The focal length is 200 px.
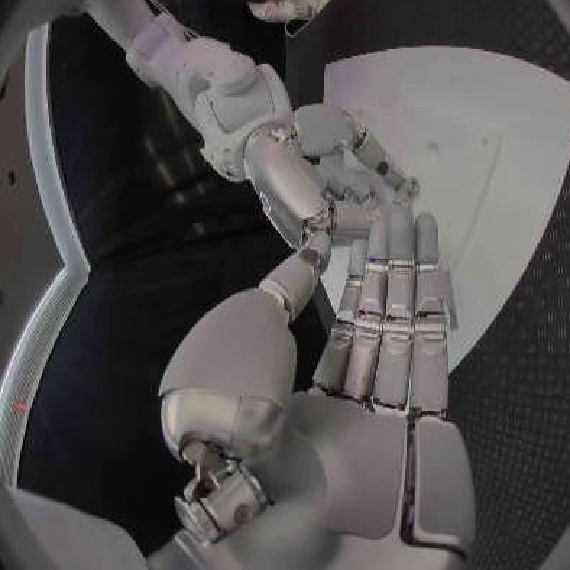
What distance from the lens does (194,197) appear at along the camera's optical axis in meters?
1.30

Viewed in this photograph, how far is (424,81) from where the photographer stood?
0.10m

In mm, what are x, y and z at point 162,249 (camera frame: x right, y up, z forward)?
(-1027, 232, 1479)

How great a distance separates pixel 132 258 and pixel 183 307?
2.836 feet

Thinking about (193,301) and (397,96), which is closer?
(397,96)

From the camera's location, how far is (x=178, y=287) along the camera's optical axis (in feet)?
4.00

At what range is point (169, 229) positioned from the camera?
1.40 m

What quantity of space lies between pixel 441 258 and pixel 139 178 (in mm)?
1634

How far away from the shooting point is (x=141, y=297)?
116.1 cm

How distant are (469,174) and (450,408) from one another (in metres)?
0.18

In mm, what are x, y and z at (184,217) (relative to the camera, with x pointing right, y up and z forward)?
(-771, 405, 1373)

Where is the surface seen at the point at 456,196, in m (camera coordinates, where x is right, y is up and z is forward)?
(0.128, 0.054, 0.107)

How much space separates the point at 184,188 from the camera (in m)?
1.25

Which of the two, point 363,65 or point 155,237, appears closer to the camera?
point 363,65

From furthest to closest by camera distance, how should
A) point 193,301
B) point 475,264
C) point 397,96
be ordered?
point 193,301 → point 397,96 → point 475,264

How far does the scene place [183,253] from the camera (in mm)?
1465

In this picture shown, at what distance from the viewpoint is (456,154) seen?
0.325ft

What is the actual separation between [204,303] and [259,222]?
2.228ft

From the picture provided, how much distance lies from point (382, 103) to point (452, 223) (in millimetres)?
134

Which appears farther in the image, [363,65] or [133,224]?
[133,224]

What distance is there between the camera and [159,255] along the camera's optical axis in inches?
58.04

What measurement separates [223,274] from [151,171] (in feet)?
2.57

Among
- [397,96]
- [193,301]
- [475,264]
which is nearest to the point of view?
[475,264]
